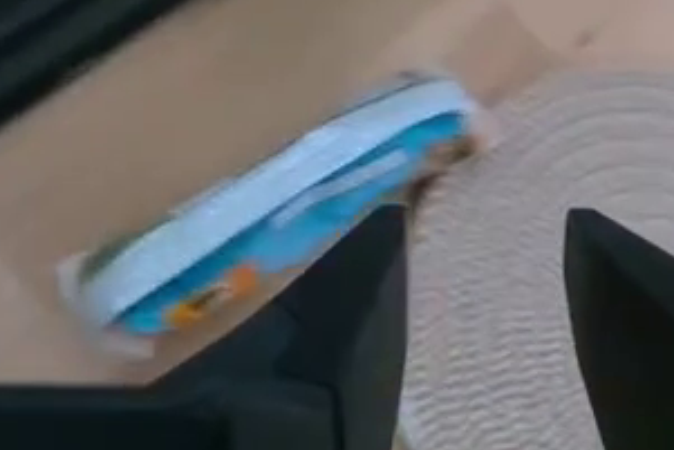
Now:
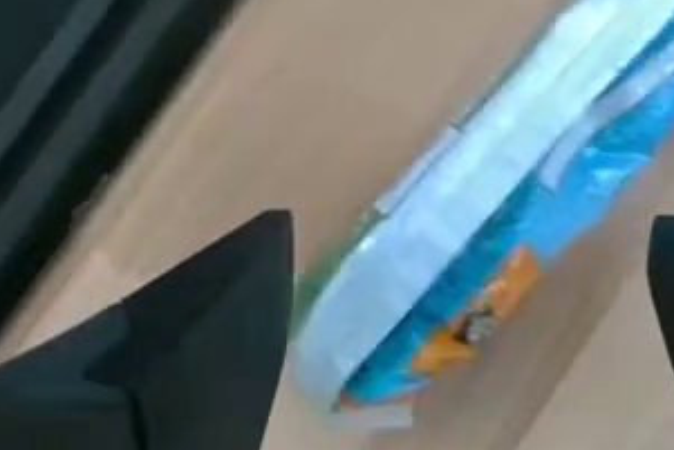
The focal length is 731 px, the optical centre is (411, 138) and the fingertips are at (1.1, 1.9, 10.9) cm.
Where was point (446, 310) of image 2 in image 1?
[195, 285]
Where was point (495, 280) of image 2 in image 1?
[227, 277]
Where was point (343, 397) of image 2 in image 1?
[113, 323]
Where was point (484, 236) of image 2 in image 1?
[229, 246]
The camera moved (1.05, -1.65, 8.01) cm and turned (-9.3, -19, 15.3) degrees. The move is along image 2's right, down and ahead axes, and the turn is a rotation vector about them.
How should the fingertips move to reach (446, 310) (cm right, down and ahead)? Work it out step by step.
Same point in image 1: (195, 285)
Lens distortion: small
Corrected for the turn = (195, 285) rotated by (9.3, 19, -15.3) degrees = (471, 179)
Shift in y = 179 - 310 = -131 px
Pixels from centre = 179 - 138 = 41 px
Depth = (focal length * move down - pixels from centre * move ahead) / shift = (731 * (-1.65) - 41 * 8.01) / (-131) = (-1206.15 - 328.41) / (-131) = -1534.56 / (-131) = 11.7 cm
Right of the camera = (x - centre x) * depth / focal length = (446 - 411) * 11.7 / 731 = 0.6 cm
Down from the camera = (y - centre y) * depth / focal length = (310 - 138) * 11.7 / 731 = 2.8 cm
Offset = (right, down, depth) - fingertips = (0.6, 2.8, 11.7) - (1.1, 1.9, 10.9) = (-0.5, 0.9, 0.8) cm
Would the fingertips close on that exact spot? maybe
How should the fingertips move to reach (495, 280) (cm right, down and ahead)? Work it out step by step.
Same point in image 1: (227, 277)
Lens distortion: small
Corrected for the turn = (227, 277) rotated by (9.3, 19, -15.3) degrees = (498, 165)
Shift in y = 165 - 280 = -115 px
Pixels from centre = 165 - 138 = 27 px
Depth = (focal length * move down - pixels from centre * move ahead) / shift = (731 * (-1.65) - 27 * 8.01) / (-115) = (-1206.15 - 216.27) / (-115) = -1422.42 / (-115) = 12.4 cm
Right of the camera = (x - centre x) * depth / focal length = (495 - 411) * 12.4 / 731 = 1.4 cm
Down from the camera = (y - centre y) * depth / focal length = (280 - 138) * 12.4 / 731 = 2.4 cm
Offset = (right, down, depth) - fingertips = (1.4, 2.4, 12.4) - (1.1, 1.9, 10.9) = (0.3, 0.5, 1.5) cm
Would the fingertips close on that exact spot? maybe
